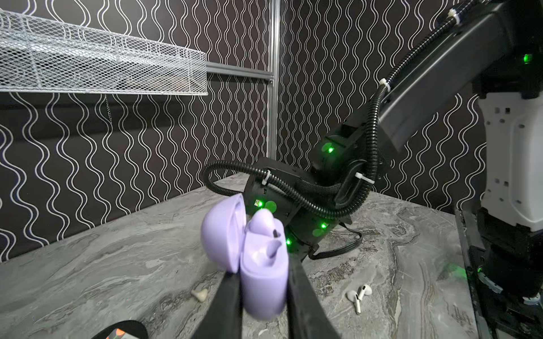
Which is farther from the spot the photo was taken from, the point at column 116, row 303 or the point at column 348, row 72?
The point at column 348, row 72
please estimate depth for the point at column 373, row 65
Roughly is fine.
65 cm
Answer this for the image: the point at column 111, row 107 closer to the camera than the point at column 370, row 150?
No
